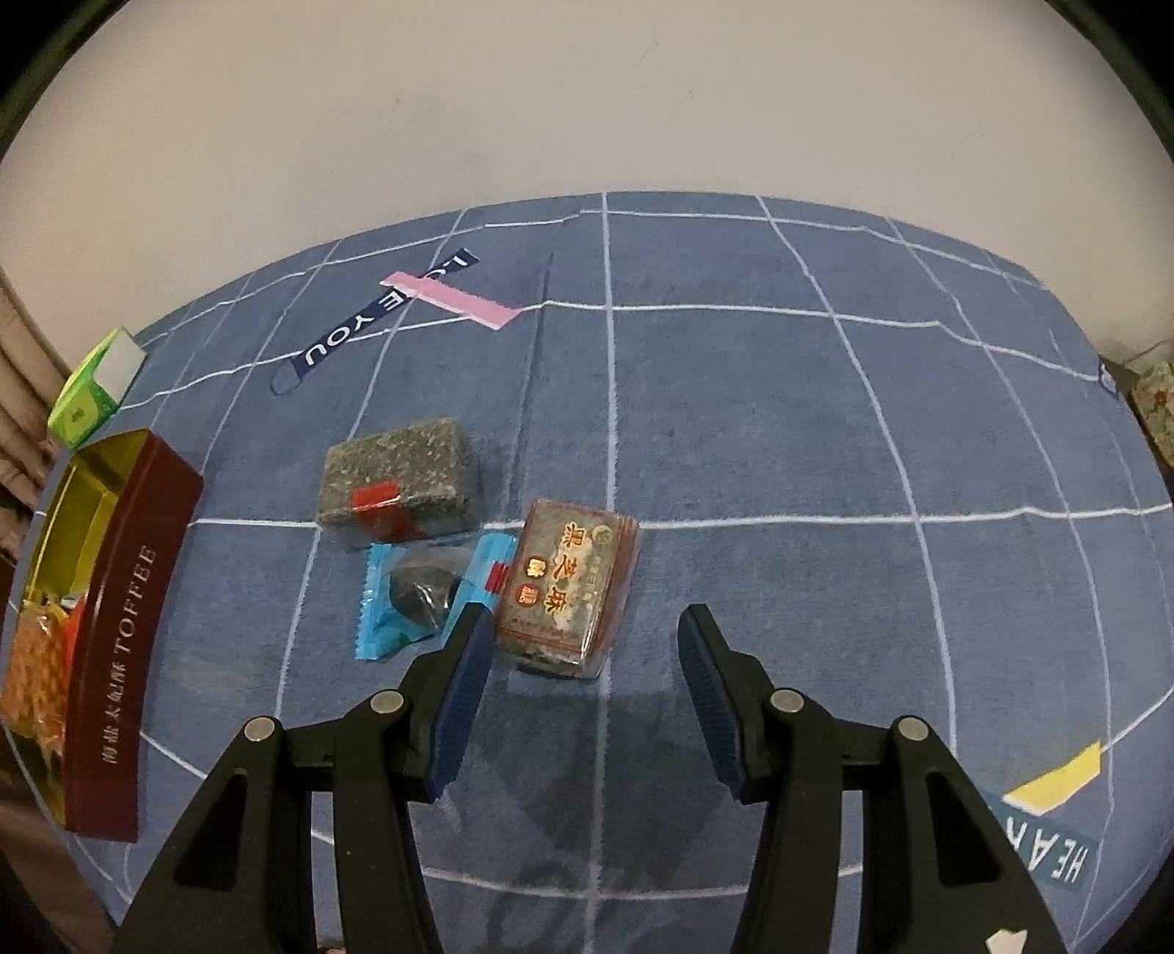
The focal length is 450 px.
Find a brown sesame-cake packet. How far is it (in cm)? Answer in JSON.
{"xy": [569, 595], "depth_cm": 12.6}
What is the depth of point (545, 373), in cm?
20.2
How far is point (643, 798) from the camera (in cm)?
11.3
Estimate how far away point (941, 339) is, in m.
0.198
